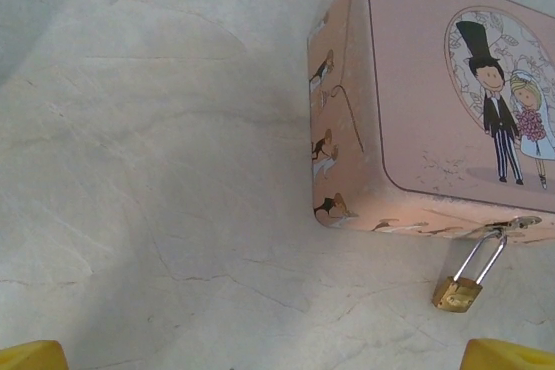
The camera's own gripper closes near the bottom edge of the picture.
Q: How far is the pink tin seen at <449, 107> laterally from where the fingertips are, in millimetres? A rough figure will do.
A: right: 120 millimeters
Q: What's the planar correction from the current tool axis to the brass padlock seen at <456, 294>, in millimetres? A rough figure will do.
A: right: 148 millimeters, down: 112 millimeters
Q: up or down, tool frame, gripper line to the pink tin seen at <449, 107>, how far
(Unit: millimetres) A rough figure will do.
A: up: 24 millimeters
